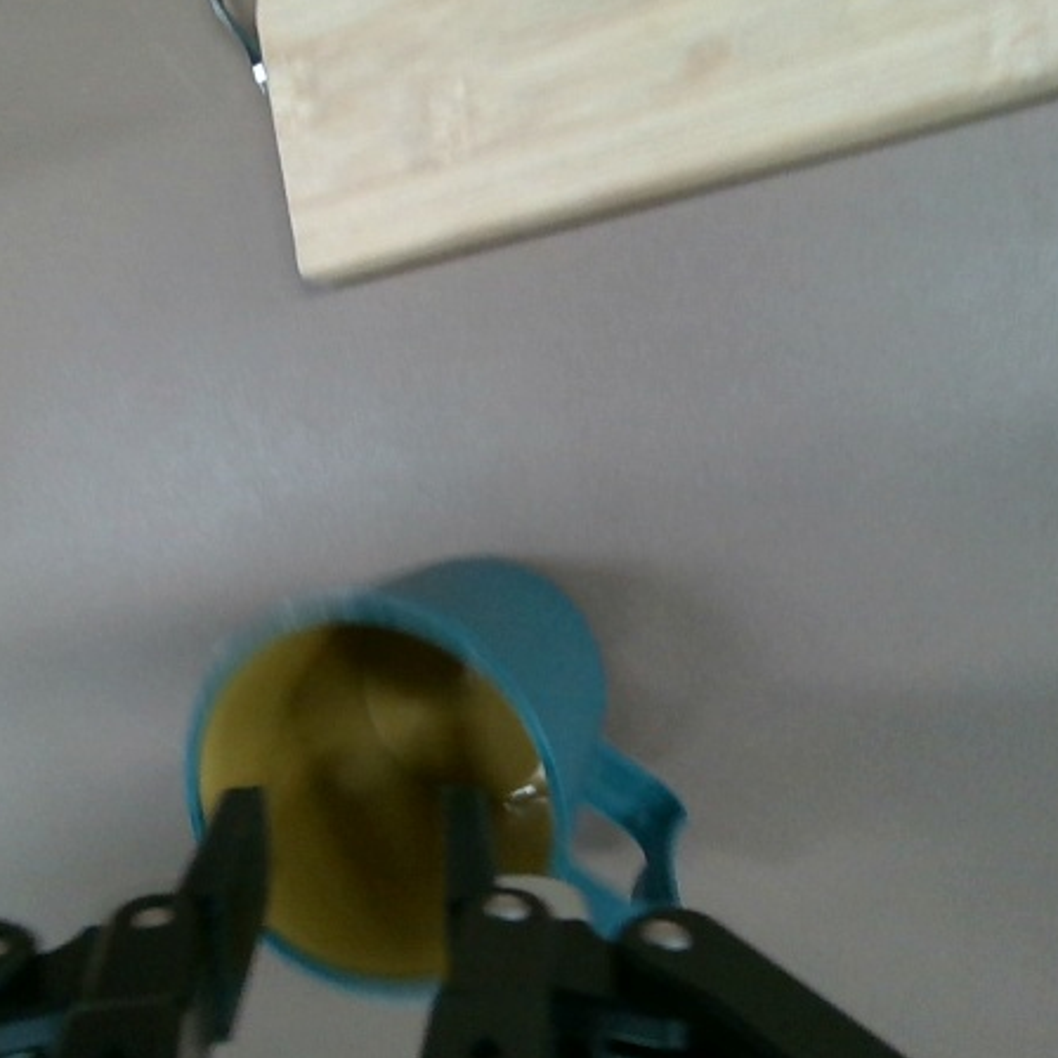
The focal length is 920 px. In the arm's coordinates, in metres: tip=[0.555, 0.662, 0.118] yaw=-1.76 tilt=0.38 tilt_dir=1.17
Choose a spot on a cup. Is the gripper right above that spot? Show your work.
Cup: pixel (364, 742)
Spot straight below the gripper: (496, 704)
Error right in the image ≈ -0.035 m
Error up in the image ≈ -0.010 m
Image right, in the arm's axes = (cos(yaw), sin(yaw)) = (cos(-1.76), sin(-1.76)) = (-0.188, -0.982)
Image up, in the arm's axes = (-sin(yaw), cos(yaw)) = (0.982, -0.188)
Move = error right × image right + error up × image up = -0.035 × (-0.188, -0.982) + (-0.010) × (0.982, -0.188) = (-0.003, 0.036) m
Target = tip + move = (0.555, 0.662) + (-0.003, 0.036) = (0.552, 0.698) m
Length of the move = √((-0.003)² + 0.036²) = 0.036 m
Lined up (within 0.02 m)? 0.036 ≥ 0.02, so no
